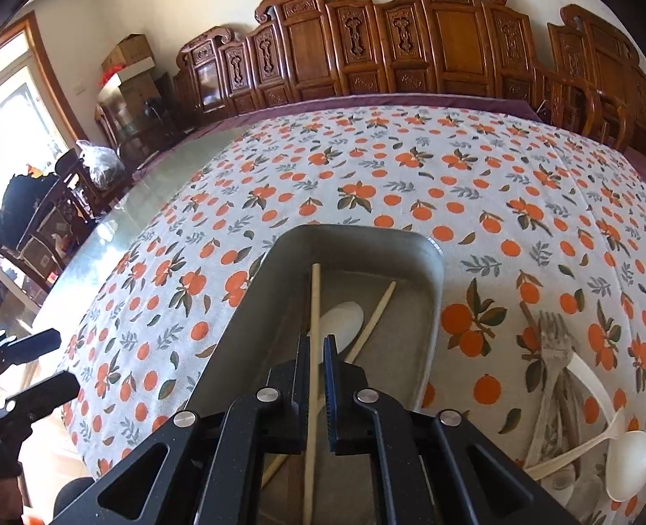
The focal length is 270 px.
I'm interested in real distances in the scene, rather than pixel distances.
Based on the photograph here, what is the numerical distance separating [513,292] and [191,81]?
1969 millimetres

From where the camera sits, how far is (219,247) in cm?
30.6

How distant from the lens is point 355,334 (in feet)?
0.613

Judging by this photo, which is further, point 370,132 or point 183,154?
point 183,154

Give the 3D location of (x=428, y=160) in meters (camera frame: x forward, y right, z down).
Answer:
(0.328, 0.145, -0.141)

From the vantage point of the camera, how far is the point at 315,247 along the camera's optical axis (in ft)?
0.705

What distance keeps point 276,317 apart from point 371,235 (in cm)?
9.7

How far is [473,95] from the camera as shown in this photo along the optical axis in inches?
32.90

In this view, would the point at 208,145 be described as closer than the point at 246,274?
No

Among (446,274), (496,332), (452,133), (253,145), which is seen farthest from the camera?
(253,145)

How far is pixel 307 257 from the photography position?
22.1 centimetres

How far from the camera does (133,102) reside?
1204 mm

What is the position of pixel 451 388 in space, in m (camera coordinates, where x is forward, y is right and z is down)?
(0.147, 0.086, 0.082)

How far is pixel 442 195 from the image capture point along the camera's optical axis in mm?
273

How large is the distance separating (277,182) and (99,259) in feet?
1.373

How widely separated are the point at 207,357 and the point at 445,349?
0.636 feet

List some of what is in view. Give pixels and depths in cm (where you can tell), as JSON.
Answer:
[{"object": "pale spoon", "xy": [347, 317], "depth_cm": 19.6}, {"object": "white spoon", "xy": [629, 457]}, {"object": "grey metal tray", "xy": [437, 263], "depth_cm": 16.1}]

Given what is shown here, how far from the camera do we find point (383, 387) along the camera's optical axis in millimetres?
160
